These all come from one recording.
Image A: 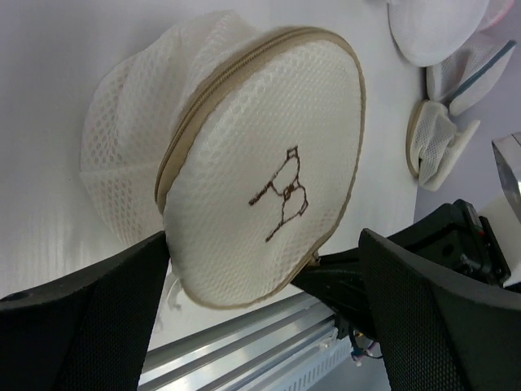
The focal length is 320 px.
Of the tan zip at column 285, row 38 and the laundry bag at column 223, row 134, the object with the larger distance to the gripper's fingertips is the tan zip.
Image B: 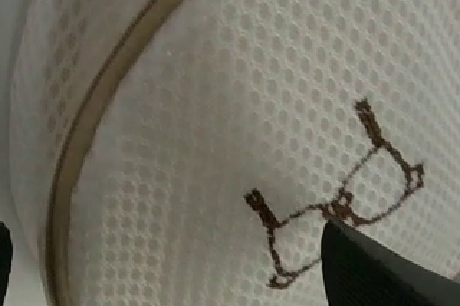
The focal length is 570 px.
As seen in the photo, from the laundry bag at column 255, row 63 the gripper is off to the left.
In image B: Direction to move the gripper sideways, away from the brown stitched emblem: left.
